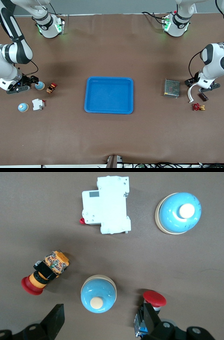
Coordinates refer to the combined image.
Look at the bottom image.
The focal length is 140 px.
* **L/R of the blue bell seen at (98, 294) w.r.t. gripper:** left
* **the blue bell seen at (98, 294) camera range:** 21.1 cm
